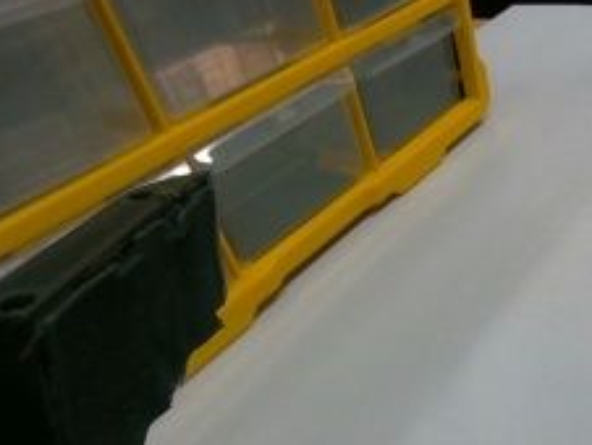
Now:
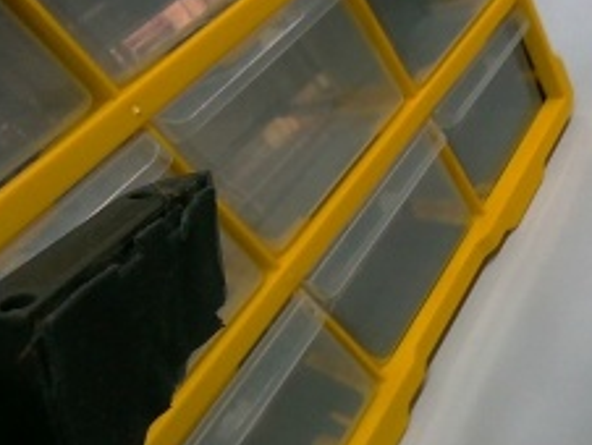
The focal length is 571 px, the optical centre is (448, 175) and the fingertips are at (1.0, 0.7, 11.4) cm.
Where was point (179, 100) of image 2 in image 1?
out of view
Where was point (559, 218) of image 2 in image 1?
[442, 193]
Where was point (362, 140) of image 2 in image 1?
[279, 61]
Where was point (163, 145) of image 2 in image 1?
out of view
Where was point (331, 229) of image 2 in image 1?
[226, 118]
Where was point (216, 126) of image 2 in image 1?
out of view
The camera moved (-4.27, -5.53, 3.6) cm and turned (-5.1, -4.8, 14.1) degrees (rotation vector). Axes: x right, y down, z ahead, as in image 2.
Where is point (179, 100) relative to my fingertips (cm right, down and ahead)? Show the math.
Match in image 1: out of view, so can't triangulate
Estimated depth ≈ 21.0 cm
Right of the camera = (x - centre x) × depth / focal length = (179 - 448) × 21.0 / 571 = -9.9 cm
Down from the camera = (y - centre y) × depth / focal length = (100 - 175) × 21.0 / 571 = -2.8 cm
Offset = (right, down, depth) - fingertips = (-9.9, -2.8, 21.0) - (1.0, 0.7, 11.4) = (-10.9, -3.5, 9.6) cm
Between the fingers? no
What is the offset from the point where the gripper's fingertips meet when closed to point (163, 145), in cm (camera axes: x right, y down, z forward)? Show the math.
Match in image 1: out of view, so can't triangulate
Estimated depth ≈ 20.7 cm
Right of the camera = (x - centre x) × depth / focal length = (163 - 448) × 20.7 / 571 = -10.3 cm
Down from the camera = (y - centre y) × depth / focal length = (145 - 175) × 20.7 / 571 = -1.1 cm
Offset = (right, down, depth) - fingertips = (-10.3, -1.1, 20.7) - (1.0, 0.7, 11.4) = (-11.3, -1.8, 9.3) cm
Between the fingers? no
